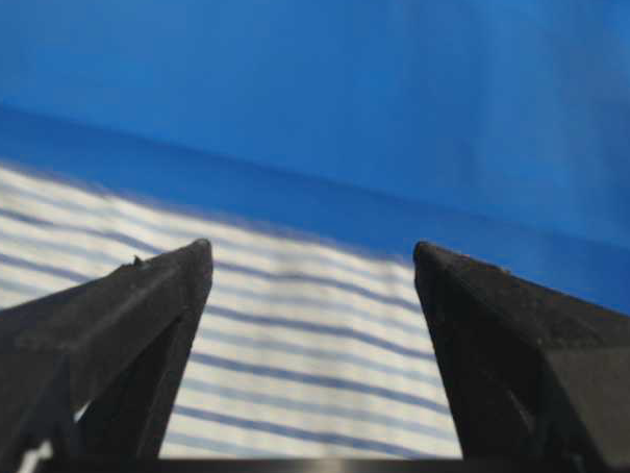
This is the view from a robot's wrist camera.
Say the depth of the towel at (299, 341). Round it.
13 in
Let me know the depth of point (241, 315). Round it.
13 in
which one closer to camera, point (544, 327) or point (290, 319)?
point (544, 327)
If you stretched a string from point (241, 315) straight to point (339, 352), how long would it be? Round it.
2 in
